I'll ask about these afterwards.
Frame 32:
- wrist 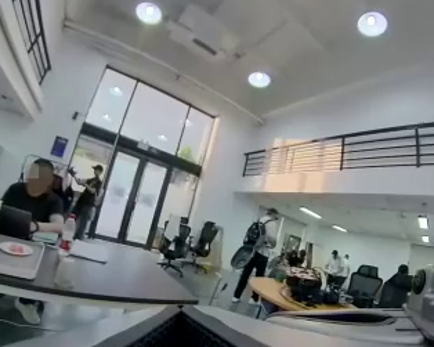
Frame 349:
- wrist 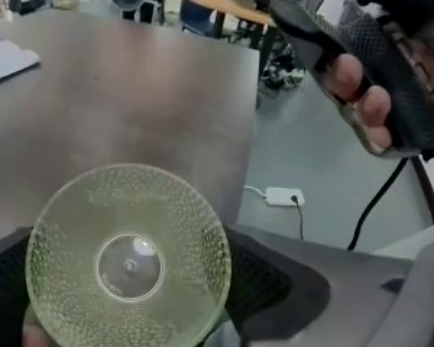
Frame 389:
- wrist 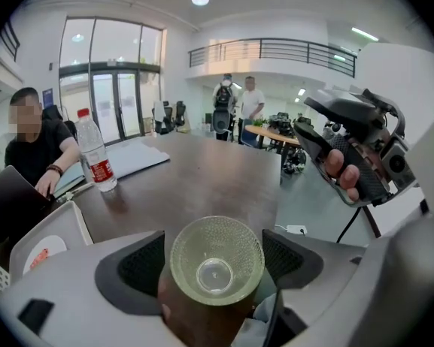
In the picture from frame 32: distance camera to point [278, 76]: 19.7 feet.
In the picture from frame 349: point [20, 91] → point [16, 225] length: 0.8 feet.
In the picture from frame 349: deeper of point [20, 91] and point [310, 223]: Point [310, 223].
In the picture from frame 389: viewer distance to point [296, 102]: 13.2 feet.
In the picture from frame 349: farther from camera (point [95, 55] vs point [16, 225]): Point [95, 55].
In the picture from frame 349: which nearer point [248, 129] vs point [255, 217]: Point [248, 129].
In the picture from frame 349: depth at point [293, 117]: 7.1 feet.
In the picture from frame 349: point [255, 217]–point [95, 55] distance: 4.0 feet.
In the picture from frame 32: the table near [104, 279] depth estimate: 2.5 feet.
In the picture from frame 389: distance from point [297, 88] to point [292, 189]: 14.2 feet.
